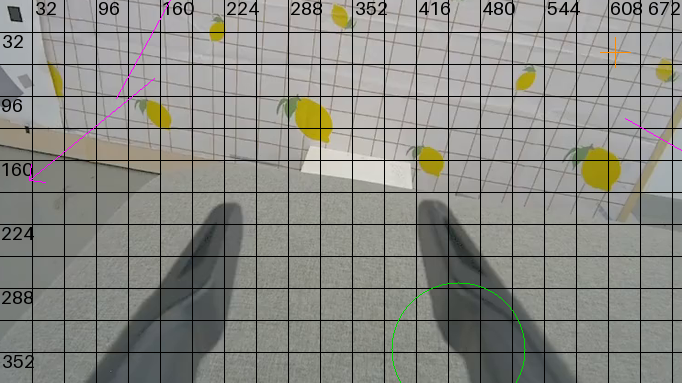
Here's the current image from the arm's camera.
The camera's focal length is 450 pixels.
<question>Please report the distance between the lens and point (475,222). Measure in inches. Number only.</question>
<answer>15.3</answer>
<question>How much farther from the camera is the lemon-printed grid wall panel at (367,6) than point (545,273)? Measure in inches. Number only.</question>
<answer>16.9</answer>
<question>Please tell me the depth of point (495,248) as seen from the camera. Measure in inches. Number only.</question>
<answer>14.2</answer>
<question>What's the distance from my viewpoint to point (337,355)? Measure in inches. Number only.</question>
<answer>9.9</answer>
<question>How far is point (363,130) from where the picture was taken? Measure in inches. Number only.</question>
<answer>34.9</answer>
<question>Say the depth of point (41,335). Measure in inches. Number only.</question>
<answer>9.8</answer>
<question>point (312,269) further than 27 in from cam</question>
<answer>no</answer>
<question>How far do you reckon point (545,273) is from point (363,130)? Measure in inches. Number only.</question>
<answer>23.0</answer>
